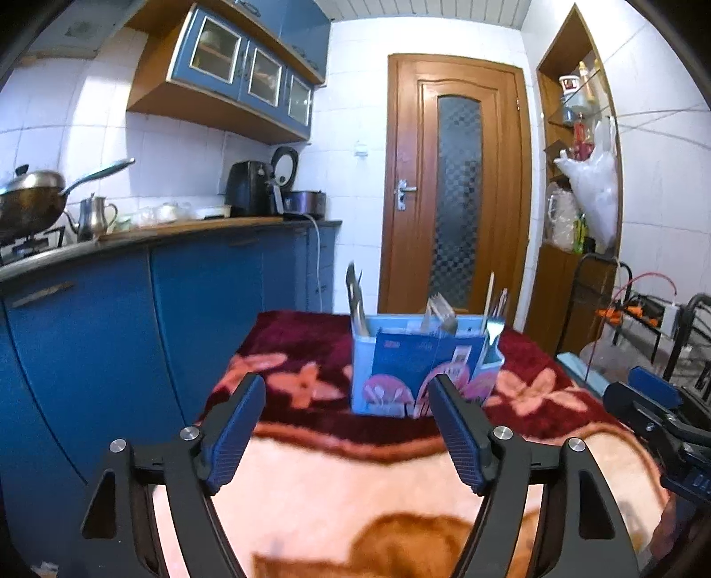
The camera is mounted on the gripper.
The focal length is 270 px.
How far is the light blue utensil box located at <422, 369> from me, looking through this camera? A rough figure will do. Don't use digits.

Twenty-eight centimetres

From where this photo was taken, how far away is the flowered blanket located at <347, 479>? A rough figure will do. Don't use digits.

Twenty-one centimetres

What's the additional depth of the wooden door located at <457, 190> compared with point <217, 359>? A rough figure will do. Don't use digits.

Fifty-seven centimetres

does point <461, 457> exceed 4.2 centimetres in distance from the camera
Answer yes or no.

Yes

